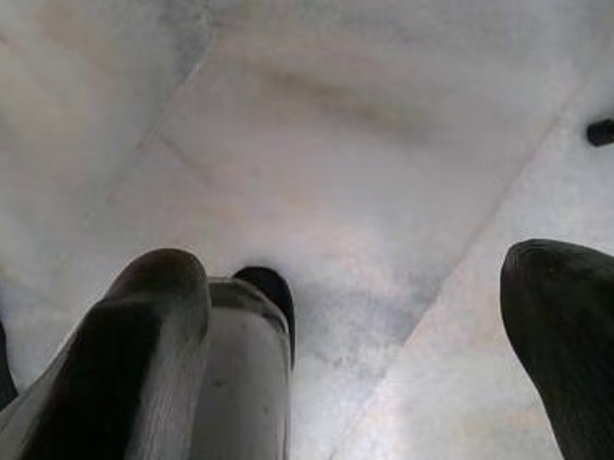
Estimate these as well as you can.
### which one is more distant the surface at x=515, y=265 or the surface at x=113, y=13
the surface at x=113, y=13

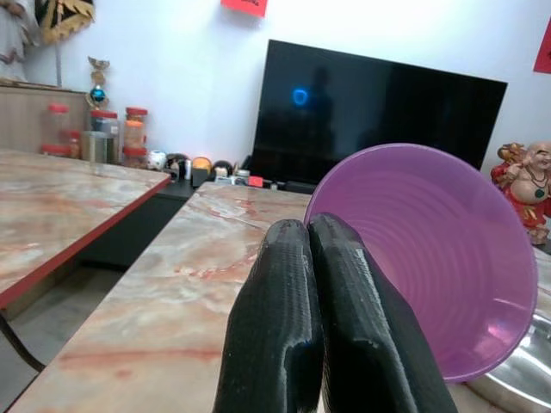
### which one is more distant the surface at x=503, y=347 or the surface at x=58, y=381
the surface at x=58, y=381

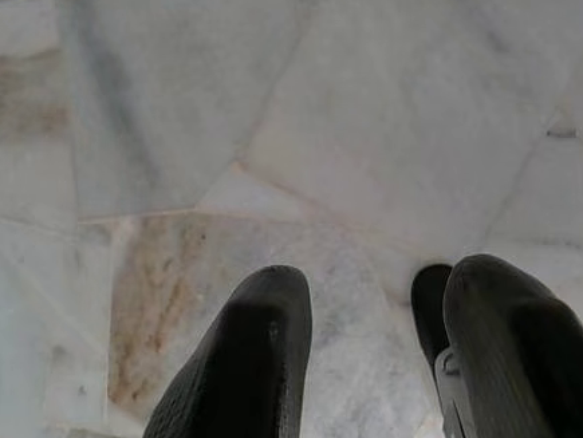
### which one is more distant the surface at x=77, y=189 or the surface at x=359, y=8
the surface at x=77, y=189

